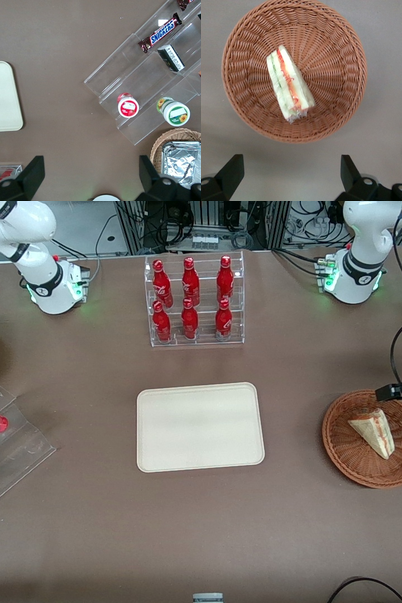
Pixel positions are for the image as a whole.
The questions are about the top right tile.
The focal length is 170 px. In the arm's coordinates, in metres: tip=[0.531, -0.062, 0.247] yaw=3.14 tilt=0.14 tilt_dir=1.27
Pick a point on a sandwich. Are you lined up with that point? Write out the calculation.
Sandwich: pixel (288, 90)
Going straight down, the gripper lands at: (301, 113)
Error right in the picture ≈ -0.023 m
Error up in the picture ≈ 0.036 m
Picture right, in the arm's axes = (cos(yaw), sin(yaw)) = (cos(3.14), sin(3.14)) = (-1.000, 0.002)
Picture up, in the arm's axes = (-sin(yaw), cos(yaw)) = (-0.002, -1.000)
Move = error right × picture right + error up × picture up = -0.023 × (-1.000, 0.002) + 0.036 × (-0.002, -1.000) = (0.023, -0.036) m
Goal = tip + move = (0.531, -0.062) + (0.023, -0.036) = (0.554, -0.098) m
Distance to move = √(0.023² + (-0.036)²) = 0.043 m
Lined up (within 0.02 m)? 0.043 ≥ 0.02, so no
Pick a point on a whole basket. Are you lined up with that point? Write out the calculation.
Whole basket: pixel (338, 110)
Going straight down, the gripper lands at: (301, 113)
Error right in the picture ≈ 0.078 m
Error up in the picture ≈ -0.027 m
Picture right, in the arm's axes = (cos(yaw), sin(yaw)) = (cos(3.14), sin(3.14)) = (-1.000, 0.002)
Picture up, in the arm's axes = (-sin(yaw), cos(yaw)) = (-0.002, -1.000)
Move = error right × picture right + error up × picture up = 0.078 × (-1.000, 0.002) + (-0.027) × (-0.002, -1.000) = (-0.078, 0.027) m
Goal = tip + move = (0.531, -0.062) + (-0.078, 0.027) = (0.453, -0.035) m
Distance to move = √((-0.078)² + 0.027²) = 0.083 m
Lined up (within 0.02 m)? 0.083 ≥ 0.02, so no
